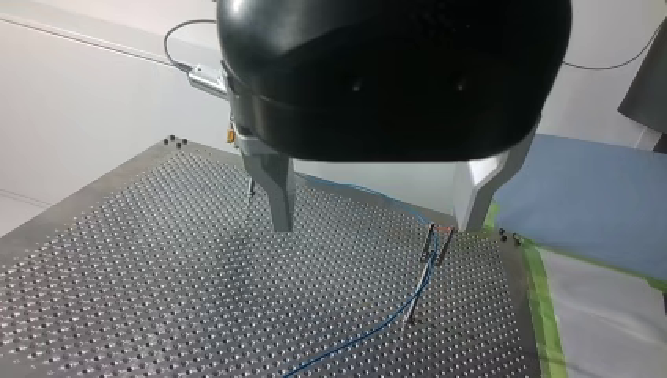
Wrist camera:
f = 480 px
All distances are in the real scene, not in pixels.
distance from the spot at pixel column 598, row 185 to the spot at pixel column 104, row 287 is roughly 1197 millimetres
distance from the spot at pixel column 211, row 189 to the spot at pixel column 601, row 296 is roughly 780 millimetres
distance from the spot at pixel column 58, row 233 to the spot at pixel column 323, row 233 is roughly 424 millimetres
The distance from the camera to the spot at pixel column 598, row 185 is 1275 millimetres.
